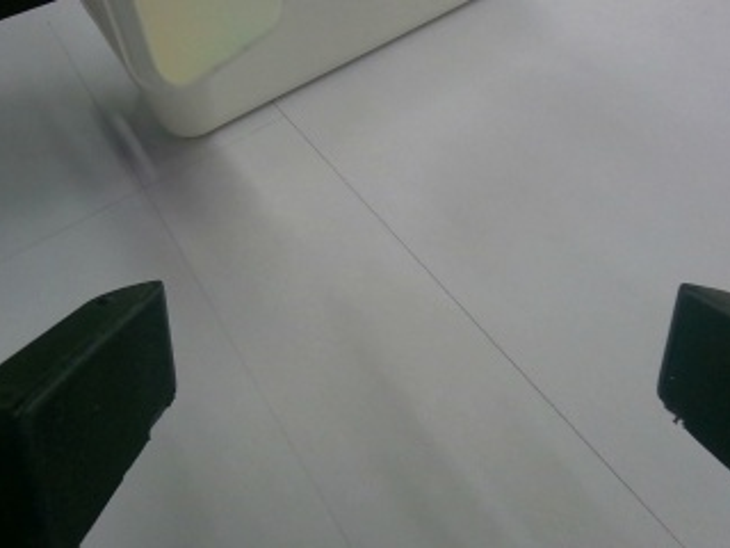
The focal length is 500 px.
Prompt: I'm wondering how far point (580,377) is from point (284,476). Measure in centimeters.
Response: 12.3 cm

Prompt: Would you say point (204,377) lies more than 10 cm from where the camera is? (yes/no)
Response: Yes

Prompt: distance camera point (614,393)
Measure in centimeters.
Response: 19.3 cm

Prompt: Tell me which of point (441,115) and point (402,261) is more distant from the lens.
Response: Point (441,115)

Prompt: So how far away from us is point (580,377) in this picture in centimeters?
Response: 19.8 cm

Prompt: How far back from the lens is point (284,476) in centimeters?
Response: 19.0 cm

